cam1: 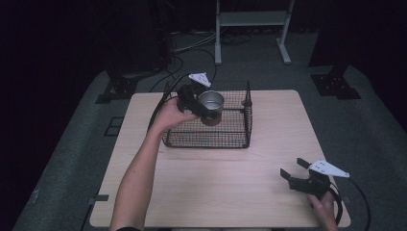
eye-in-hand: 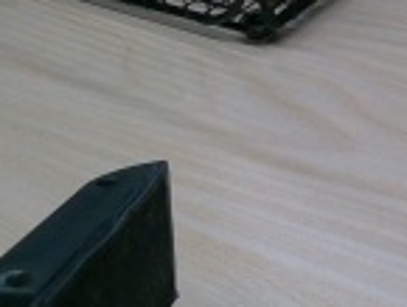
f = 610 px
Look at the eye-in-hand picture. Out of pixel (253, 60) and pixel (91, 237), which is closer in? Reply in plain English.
Pixel (91, 237) sits closer.
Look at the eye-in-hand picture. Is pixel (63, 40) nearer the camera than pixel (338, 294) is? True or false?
false
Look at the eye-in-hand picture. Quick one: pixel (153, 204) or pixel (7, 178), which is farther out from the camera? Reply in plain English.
Looks like pixel (7, 178).
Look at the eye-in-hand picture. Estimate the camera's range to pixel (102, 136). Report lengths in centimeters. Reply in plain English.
I'd estimate 23.0 centimetres.
